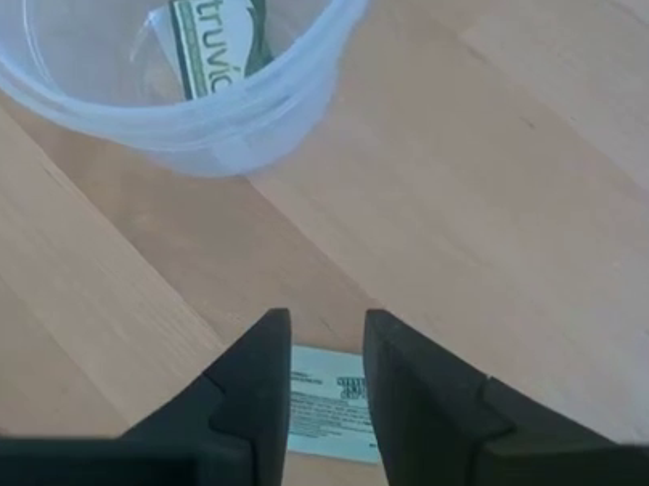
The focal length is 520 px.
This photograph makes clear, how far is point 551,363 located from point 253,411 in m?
0.150

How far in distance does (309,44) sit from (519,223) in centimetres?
11.4

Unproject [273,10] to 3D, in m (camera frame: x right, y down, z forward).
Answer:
(-0.020, -0.089, 0.199)

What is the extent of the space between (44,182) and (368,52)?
0.137 metres

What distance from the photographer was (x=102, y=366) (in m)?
0.186

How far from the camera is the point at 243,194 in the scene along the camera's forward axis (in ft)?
0.642

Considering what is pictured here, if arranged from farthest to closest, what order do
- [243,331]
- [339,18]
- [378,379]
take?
[243,331], [339,18], [378,379]

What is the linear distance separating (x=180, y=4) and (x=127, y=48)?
2.7 centimetres

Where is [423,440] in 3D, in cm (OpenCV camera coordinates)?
(1.4, 2.8, 7.6)

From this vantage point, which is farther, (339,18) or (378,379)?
(339,18)

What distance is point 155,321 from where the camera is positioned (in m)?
0.188

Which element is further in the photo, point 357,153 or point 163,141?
point 357,153

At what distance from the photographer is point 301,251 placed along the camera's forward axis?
192mm

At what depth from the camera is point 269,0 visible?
19.9cm

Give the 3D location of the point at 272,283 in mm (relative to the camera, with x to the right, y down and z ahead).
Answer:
(-20, 15, 190)

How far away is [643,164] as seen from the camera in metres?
0.196

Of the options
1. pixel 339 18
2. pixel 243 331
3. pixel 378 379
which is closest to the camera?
pixel 378 379

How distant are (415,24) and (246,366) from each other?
0.171 m

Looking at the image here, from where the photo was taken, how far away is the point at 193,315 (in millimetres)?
188

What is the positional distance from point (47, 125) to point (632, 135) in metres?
0.222

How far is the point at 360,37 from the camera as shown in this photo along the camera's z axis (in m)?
0.205

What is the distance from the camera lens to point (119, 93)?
197 mm
